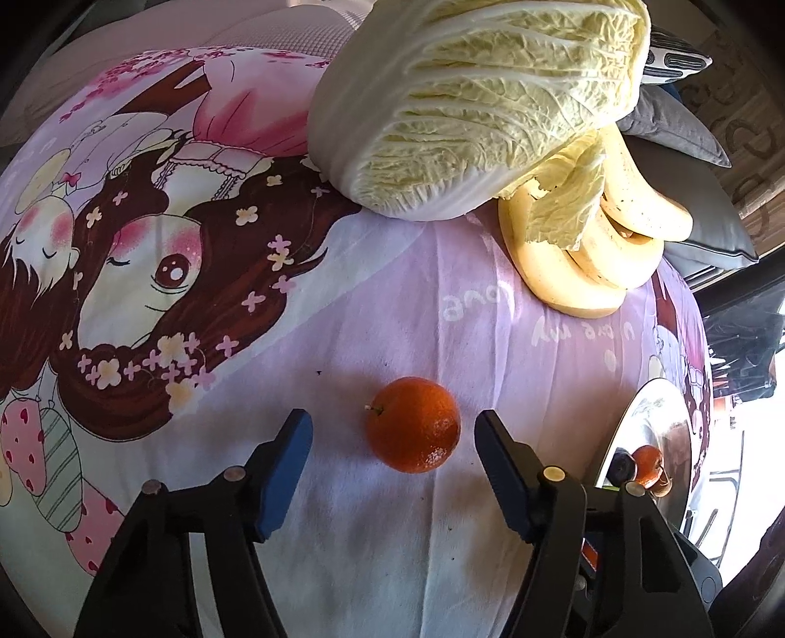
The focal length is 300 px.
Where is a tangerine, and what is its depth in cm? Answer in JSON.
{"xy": [413, 424], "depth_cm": 11.0}
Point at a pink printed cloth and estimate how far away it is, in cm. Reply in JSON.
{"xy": [441, 540], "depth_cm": 12.7}
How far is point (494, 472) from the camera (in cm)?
9.5
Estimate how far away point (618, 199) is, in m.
0.122
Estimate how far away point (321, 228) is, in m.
0.151
